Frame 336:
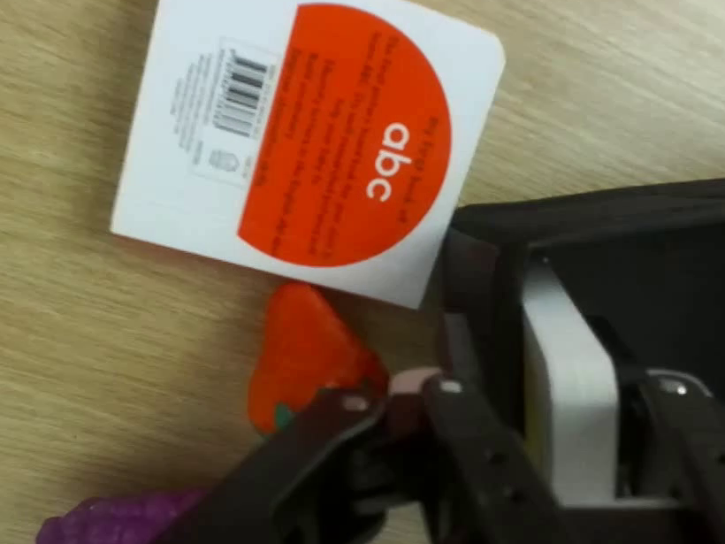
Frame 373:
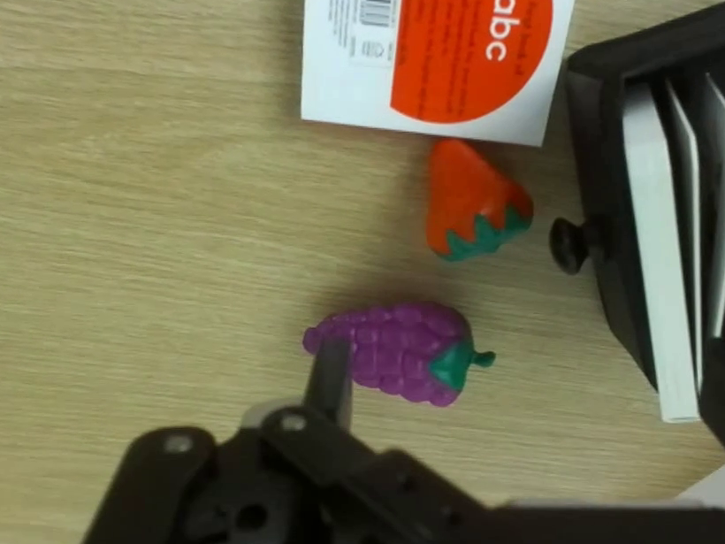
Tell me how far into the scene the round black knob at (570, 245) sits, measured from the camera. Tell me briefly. About 24.9 cm.
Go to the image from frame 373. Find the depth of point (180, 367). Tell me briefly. Approximately 33.5 cm.
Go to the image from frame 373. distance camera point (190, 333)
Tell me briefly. Around 32.7 cm.
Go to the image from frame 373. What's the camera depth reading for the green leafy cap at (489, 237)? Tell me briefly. 25.0 cm from the camera.
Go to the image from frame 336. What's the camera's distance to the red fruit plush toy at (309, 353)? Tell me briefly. 19.4 cm, roughly.
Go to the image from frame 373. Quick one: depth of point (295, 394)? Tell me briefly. 33.7 cm from the camera.
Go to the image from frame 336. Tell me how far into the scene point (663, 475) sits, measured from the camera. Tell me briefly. That's 10.8 cm.
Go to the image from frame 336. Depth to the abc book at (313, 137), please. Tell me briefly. Approximately 19.8 cm.
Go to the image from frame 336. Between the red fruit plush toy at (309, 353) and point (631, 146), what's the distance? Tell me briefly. They're about 13.7 cm apart.
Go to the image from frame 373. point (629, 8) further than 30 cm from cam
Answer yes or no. No
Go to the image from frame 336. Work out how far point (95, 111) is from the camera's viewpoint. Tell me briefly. 20.3 cm, roughly.
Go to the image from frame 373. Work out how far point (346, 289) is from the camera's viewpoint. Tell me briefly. Maybe 31.1 cm.
